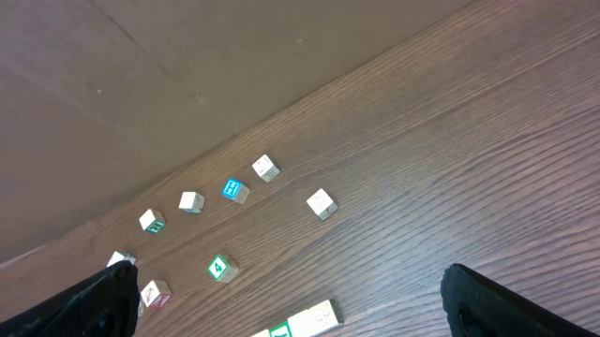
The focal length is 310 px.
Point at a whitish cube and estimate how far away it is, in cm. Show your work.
Location: (157, 294)
Opposite edges: (147, 285), (165, 304)
Apparent size = √((165 − 147)² + (304 − 285)²) = 26 px
True size ≈ 4.3 cm
Distance from the camera = focal length × true size ÷ apparent size = 310 × 4.3 ÷ 26 = 51.3 cm
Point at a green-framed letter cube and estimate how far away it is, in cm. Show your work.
Location: (223, 270)
Opposite edges: (213, 259), (231, 278)
Apparent size = √((231 − 213)² + (278 − 259)²) = 26 px
True size ≈ 4.0 cm
Distance from the camera = focal length × true size ÷ apparent size = 310 × 4.0 ÷ 26 = 47.7 cm
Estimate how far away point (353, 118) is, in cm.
50.9
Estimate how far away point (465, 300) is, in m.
0.08
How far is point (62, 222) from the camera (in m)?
0.68
